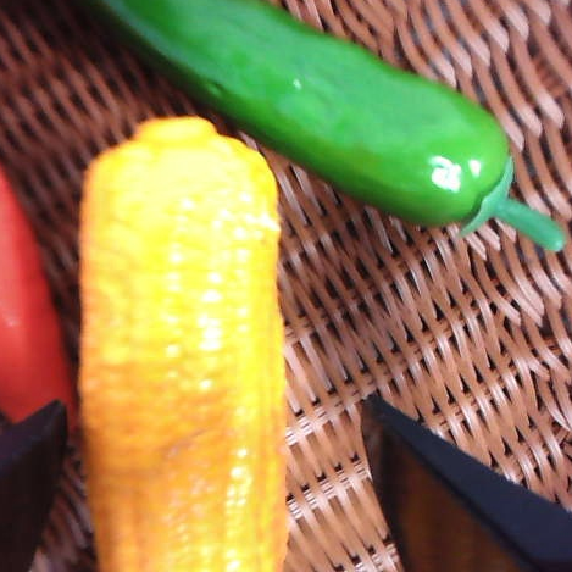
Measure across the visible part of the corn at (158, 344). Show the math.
Physical span ~ 4.5 cm
Edge pixels: (80, 345), (283, 343)
Span in the image = sqrt((283 - 80)**2 + (345 - 343)**2) = 203 px
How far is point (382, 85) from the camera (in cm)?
13.2
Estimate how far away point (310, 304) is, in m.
0.161
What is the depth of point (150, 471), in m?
0.112
